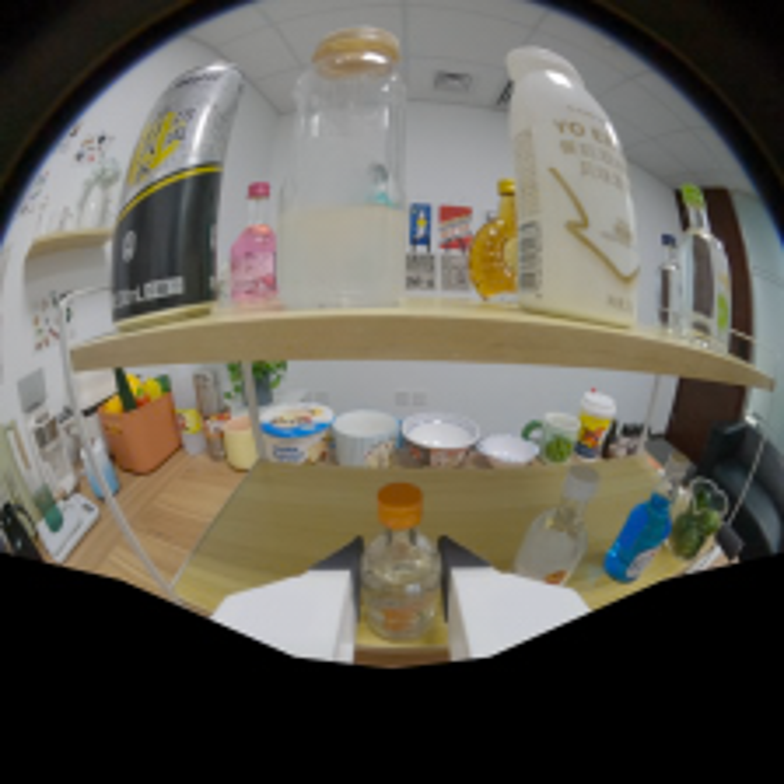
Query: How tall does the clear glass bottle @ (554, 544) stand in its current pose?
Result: 98 millimetres
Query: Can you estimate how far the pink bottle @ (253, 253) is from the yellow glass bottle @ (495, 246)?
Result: 166 millimetres
